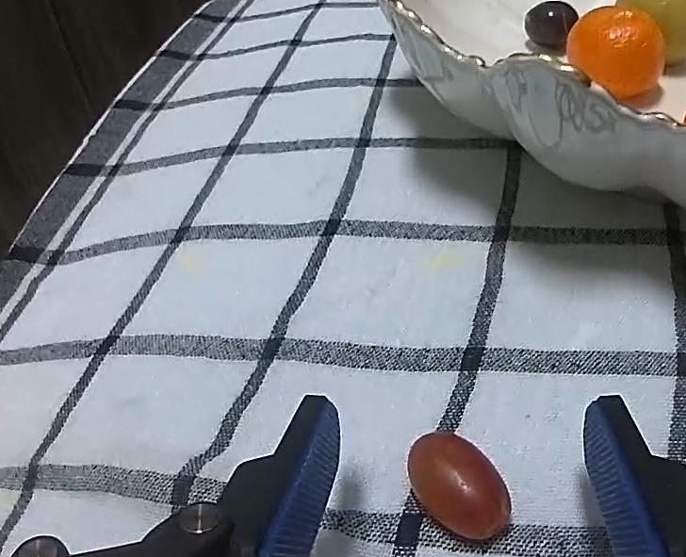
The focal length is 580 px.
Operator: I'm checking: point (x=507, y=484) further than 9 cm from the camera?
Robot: Yes
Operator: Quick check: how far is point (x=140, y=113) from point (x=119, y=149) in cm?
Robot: 3.1
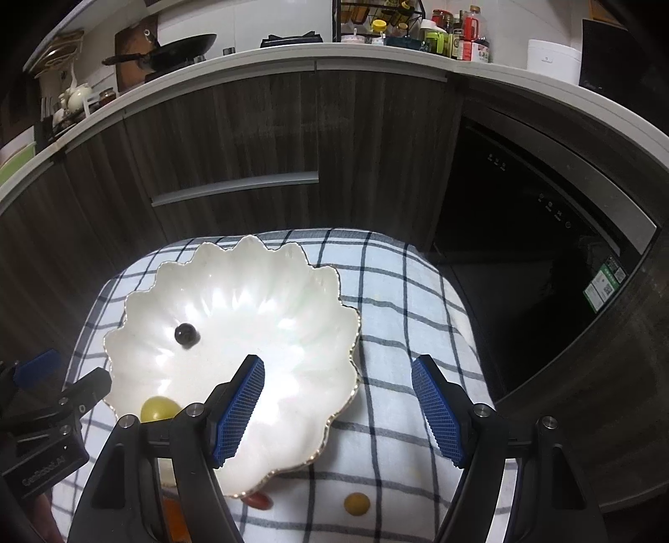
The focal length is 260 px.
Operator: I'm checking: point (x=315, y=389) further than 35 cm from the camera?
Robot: No
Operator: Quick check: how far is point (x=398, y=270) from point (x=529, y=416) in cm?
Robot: 43.6
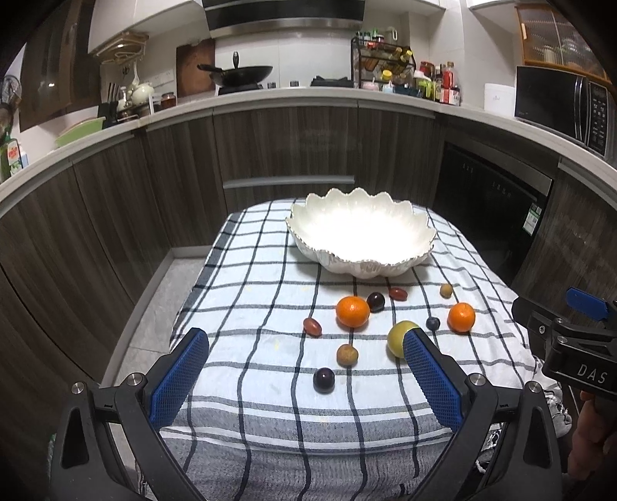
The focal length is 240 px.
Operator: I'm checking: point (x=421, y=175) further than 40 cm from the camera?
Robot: Yes
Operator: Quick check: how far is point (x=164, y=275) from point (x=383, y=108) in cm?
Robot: 129.8
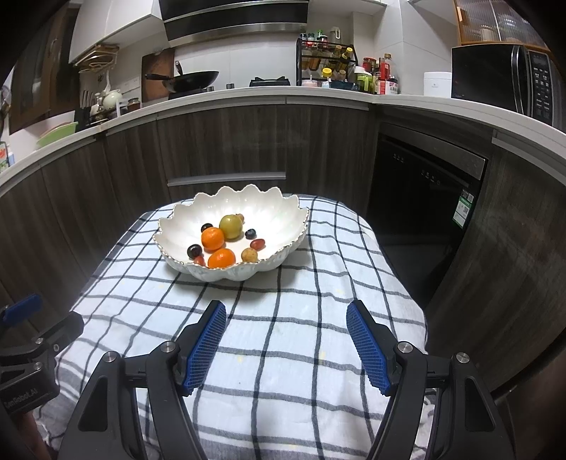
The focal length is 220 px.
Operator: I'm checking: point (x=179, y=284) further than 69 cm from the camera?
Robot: No
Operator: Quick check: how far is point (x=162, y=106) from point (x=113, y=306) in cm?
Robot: 84.1
